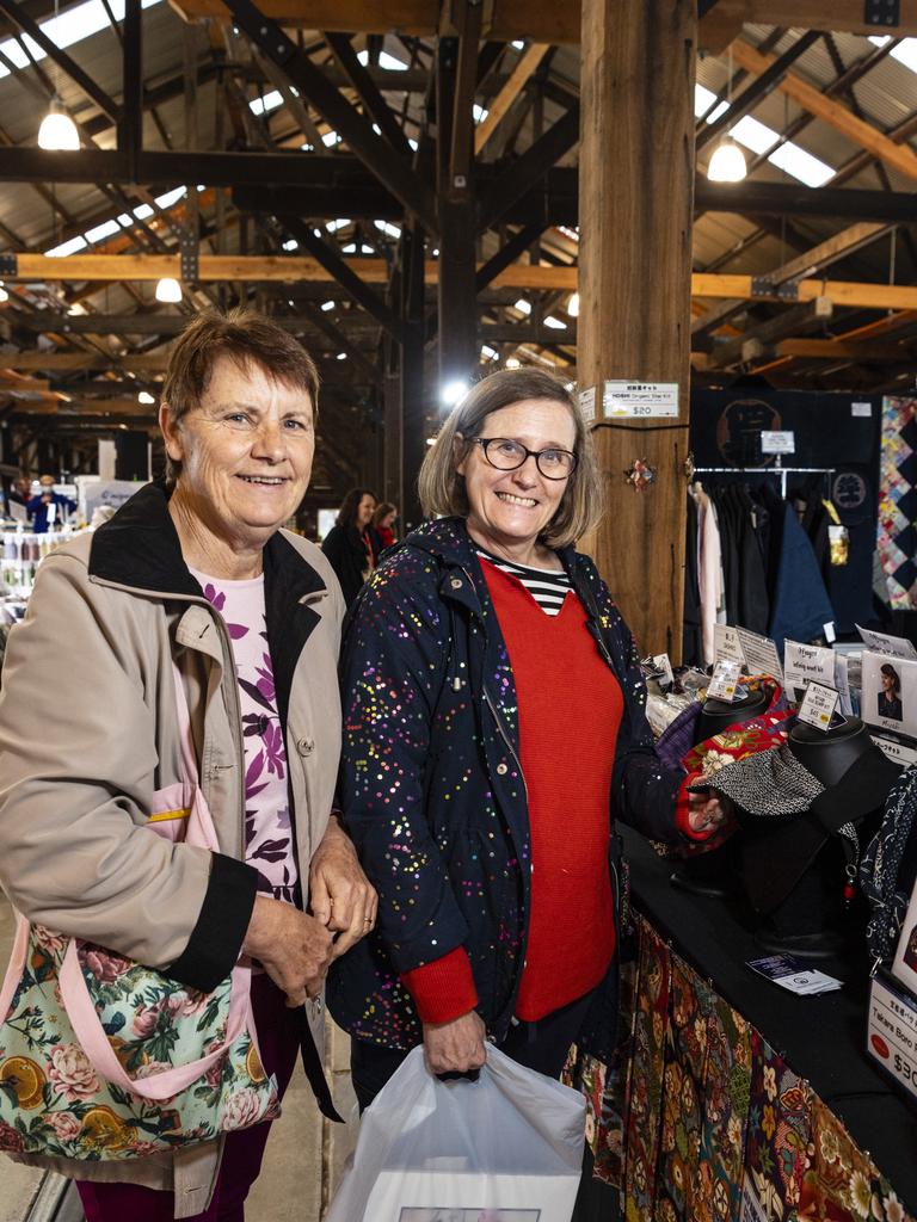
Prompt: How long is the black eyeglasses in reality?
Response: 14 cm

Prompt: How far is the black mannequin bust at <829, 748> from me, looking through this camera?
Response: 156 cm

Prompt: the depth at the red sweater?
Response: 170 cm

